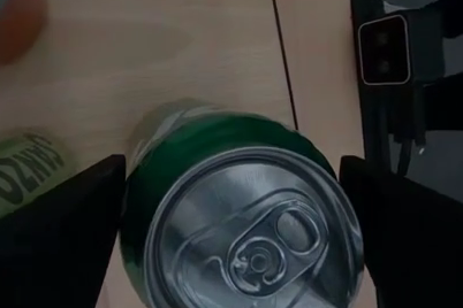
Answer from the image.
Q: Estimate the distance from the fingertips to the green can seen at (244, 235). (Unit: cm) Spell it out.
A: Two centimetres.
